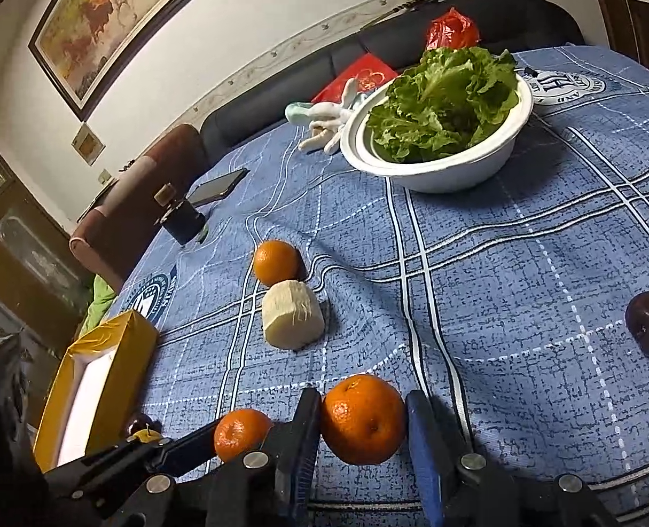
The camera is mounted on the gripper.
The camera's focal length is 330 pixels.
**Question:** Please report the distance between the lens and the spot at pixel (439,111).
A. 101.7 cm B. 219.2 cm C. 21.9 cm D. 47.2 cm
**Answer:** C

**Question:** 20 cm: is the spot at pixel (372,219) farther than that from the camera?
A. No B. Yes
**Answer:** B

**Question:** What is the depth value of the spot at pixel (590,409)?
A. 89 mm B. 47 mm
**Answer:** A

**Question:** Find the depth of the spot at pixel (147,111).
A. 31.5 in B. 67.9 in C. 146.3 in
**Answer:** B

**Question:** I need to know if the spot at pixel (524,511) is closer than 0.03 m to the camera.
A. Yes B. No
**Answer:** B

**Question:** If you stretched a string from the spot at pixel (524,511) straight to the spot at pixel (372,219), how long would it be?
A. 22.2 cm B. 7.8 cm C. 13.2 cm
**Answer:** A

